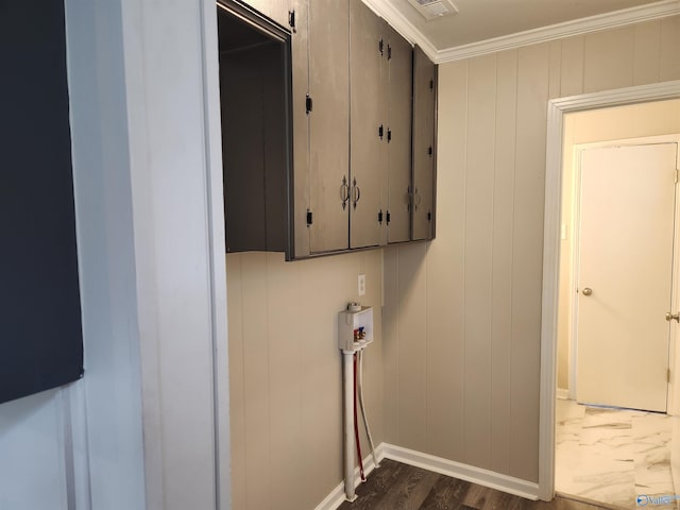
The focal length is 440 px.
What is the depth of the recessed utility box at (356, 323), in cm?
236.9
